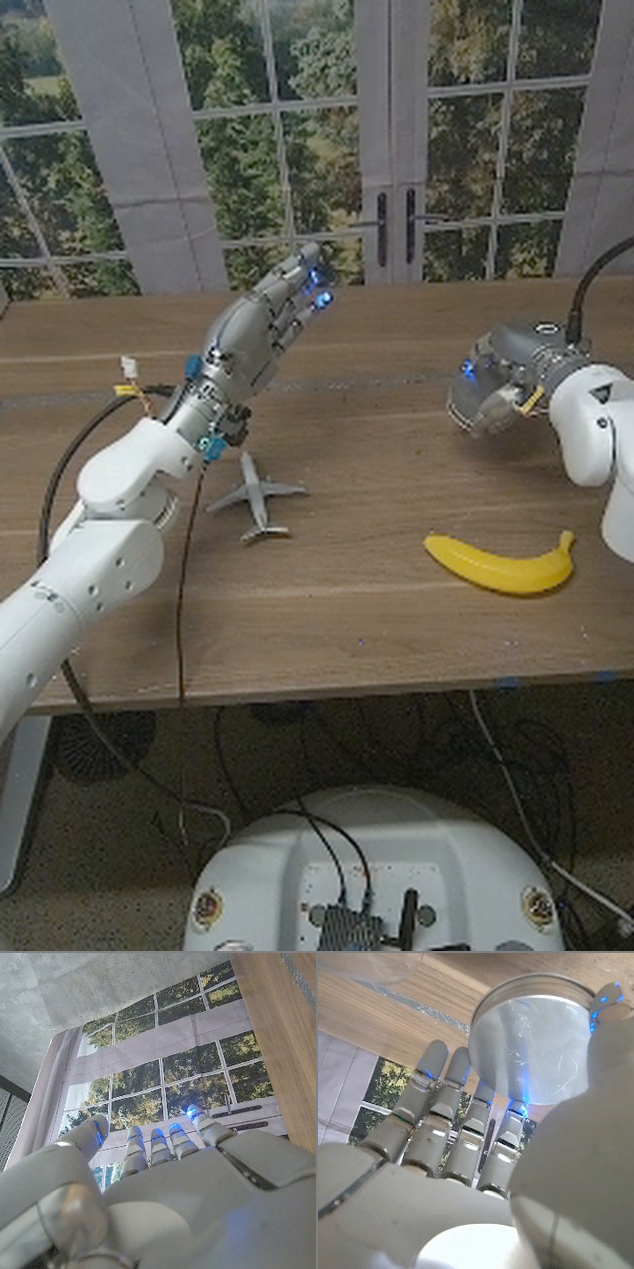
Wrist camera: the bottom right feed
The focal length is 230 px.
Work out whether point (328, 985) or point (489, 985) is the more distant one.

Point (328, 985)

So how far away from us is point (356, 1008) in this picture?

14.8 inches

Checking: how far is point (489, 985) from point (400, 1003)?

5.6 inches

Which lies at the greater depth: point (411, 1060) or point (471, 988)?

Point (411, 1060)

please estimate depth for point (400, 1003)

12.7 inches

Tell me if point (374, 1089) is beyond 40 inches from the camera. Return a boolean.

False

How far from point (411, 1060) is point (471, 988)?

11.0 inches

